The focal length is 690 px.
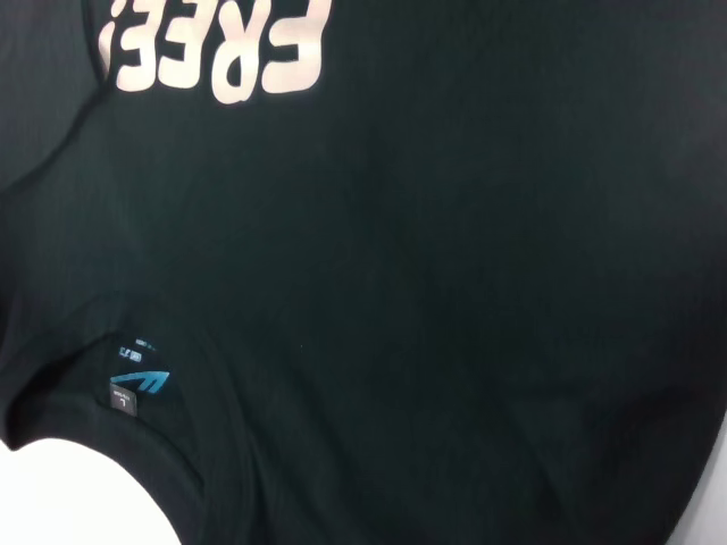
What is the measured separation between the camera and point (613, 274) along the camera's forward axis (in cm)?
20.7

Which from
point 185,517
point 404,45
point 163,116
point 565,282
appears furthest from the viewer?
point 163,116

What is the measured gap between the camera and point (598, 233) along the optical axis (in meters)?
0.21

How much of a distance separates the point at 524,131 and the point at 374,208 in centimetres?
6.4

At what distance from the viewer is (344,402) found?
10.25 inches

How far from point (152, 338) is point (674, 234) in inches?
9.37

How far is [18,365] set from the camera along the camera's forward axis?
39.5 cm

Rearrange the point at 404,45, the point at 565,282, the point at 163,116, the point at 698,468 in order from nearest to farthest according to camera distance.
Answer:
the point at 698,468 → the point at 565,282 → the point at 404,45 → the point at 163,116

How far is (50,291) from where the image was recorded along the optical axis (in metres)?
0.39

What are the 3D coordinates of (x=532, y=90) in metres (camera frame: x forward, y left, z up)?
(0.229, -0.054, 0.061)

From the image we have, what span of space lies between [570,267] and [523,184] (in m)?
0.03

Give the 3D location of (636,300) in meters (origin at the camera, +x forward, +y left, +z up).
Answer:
(0.202, -0.078, -0.007)

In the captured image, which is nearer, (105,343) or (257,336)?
(257,336)

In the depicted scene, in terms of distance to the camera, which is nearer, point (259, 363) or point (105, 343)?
point (259, 363)

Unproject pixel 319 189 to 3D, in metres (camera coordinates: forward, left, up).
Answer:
(0.281, 0.021, 0.035)

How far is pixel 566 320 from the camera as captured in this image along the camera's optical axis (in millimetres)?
214

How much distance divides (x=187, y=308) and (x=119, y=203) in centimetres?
8.3

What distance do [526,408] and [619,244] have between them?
58 millimetres

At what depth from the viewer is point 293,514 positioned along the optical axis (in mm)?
267

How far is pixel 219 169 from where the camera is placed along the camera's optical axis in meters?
0.32

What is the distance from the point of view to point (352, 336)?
0.26m

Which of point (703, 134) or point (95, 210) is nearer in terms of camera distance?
point (703, 134)

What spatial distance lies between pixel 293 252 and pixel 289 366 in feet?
0.15
